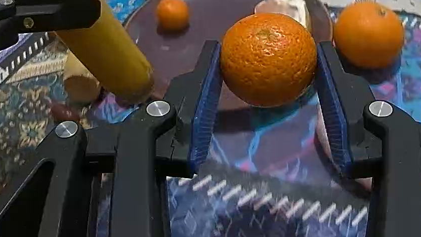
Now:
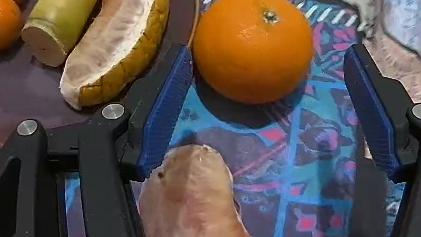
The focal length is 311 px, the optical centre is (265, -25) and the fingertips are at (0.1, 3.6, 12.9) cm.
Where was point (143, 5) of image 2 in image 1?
[299, 18]
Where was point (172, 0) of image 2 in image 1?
[311, 16]
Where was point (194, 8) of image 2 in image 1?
[328, 20]
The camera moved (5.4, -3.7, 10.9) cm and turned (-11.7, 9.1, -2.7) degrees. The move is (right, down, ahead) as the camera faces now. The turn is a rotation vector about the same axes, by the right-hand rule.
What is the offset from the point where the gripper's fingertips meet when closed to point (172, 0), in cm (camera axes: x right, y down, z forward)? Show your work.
Match in image 1: (311, 16)
Lens distortion: small
With the camera's turn undone = (311, 16) rotated by (11.7, -9.1, 2.7) degrees = (261, -47)
Parallax in x = 261 - 172 = 89 px
Pixels from centre = 261 - 265 = -4 px
Depth = (focal length * move right - pixels from centre * move ahead) / parallax = (311 * 5.4 - (-4) * 10.9) / 89 = (1679.4 - (-43.6)) / 89 = 1723 / 89 = 19.4 cm
Right of the camera ~ -6.0 cm
Down from the camera ~ 1.6 cm
Offset = (right, down, depth) - fingertips = (-6.0, 1.6, 19.4) - (0.1, 3.6, 12.9) = (-6.1, -2.0, 6.5) cm
Is that point where the fingertips would close? no
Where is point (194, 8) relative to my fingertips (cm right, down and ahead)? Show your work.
Match in image 1: (328, 20)
Lens distortion: small
With the camera's turn undone = (328, 20) rotated by (11.7, -9.1, 2.7) degrees = (277, -43)
Parallax in x = 277 - 194 = 83 px
Pixels from centre = 277 - 265 = 12 px
Depth = (focal length * move right - pixels from centre * move ahead) / parallax = (311 * 5.4 - 12 * 10.9) / 83 = (1679.4 - 130.8) / 83 = 1548.6 / 83 = 18.7 cm
Right of the camera = (x - centre x) * depth / focal length = (194 - 265) * 18.7 / 311 = -4.3 cm
Down from the camera = (y - centre y) * depth / focal length = (8 - (-25)) * 18.7 / 311 = 2.0 cm
Offset = (right, down, depth) - fingertips = (-4.3, 2.0, 18.7) - (0.1, 3.6, 12.9) = (-4.4, -1.6, 5.8) cm
Is that point where the fingertips would close? no
